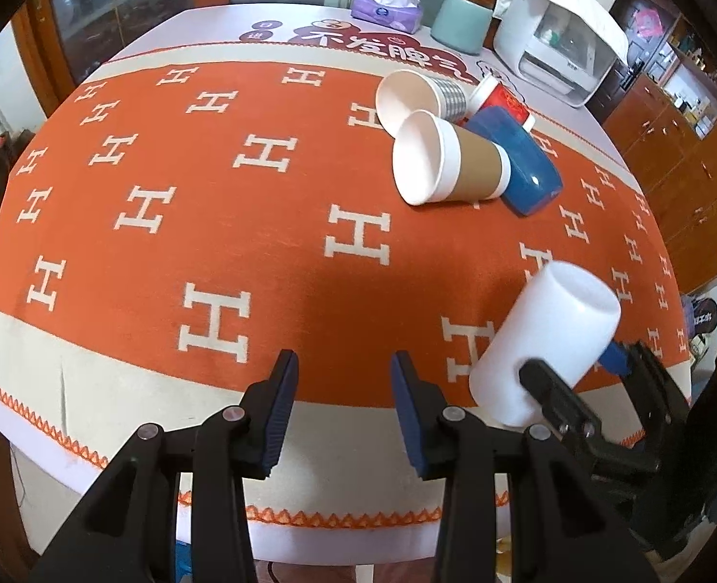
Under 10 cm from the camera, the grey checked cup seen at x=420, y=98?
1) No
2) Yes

1

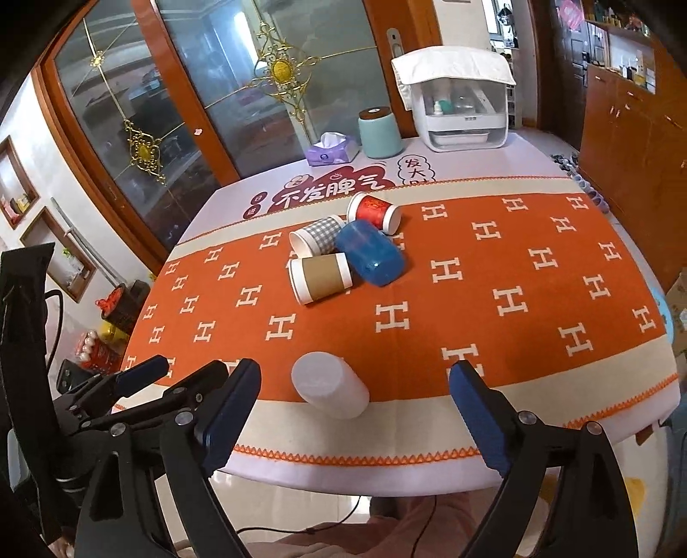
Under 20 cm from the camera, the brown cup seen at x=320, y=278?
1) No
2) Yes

1

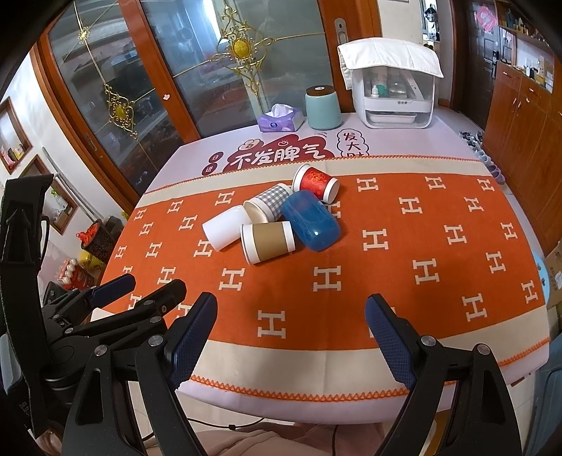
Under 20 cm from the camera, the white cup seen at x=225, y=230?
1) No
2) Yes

1

